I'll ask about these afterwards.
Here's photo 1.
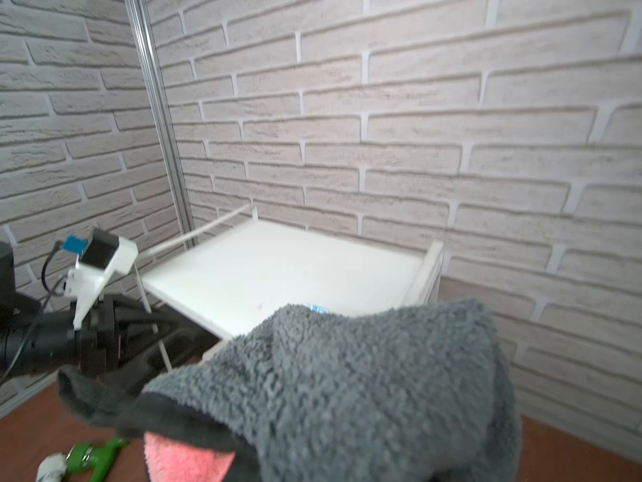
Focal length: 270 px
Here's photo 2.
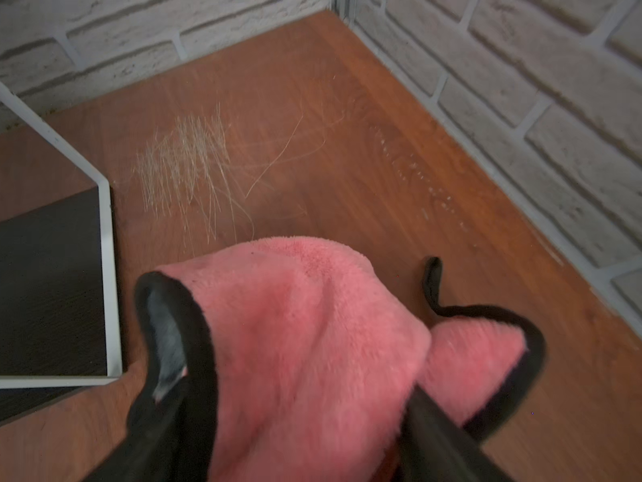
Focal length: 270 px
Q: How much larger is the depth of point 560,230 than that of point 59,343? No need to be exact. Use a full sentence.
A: The front-to-back separation from point 59,343 back to point 560,230 is 8 cm.
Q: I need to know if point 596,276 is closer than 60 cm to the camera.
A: Yep
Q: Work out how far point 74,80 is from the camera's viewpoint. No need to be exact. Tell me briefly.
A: The distance from the camera to point 74,80 is 35 cm.
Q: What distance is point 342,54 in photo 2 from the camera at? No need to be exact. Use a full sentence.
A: The camera is separated from point 342,54 in photo 2 by 42 cm.
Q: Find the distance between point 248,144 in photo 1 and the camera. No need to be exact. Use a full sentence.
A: Measured from the camera, point 248,144 in photo 1 is 67 cm away.
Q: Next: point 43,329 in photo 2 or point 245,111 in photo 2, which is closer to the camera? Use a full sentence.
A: Looking at point 43,329 in photo 2 and point 245,111 in photo 2, the camera sits closer to point 43,329 in photo 2.
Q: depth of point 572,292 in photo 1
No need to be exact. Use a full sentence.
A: The distance from the camera to point 572,292 in photo 1 is 47 cm.
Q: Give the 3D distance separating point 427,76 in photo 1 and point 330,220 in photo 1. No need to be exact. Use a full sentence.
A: The actual distance between point 427,76 in photo 1 and point 330,220 in photo 1 is close to 31 cm.
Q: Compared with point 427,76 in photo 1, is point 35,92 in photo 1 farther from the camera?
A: Yep
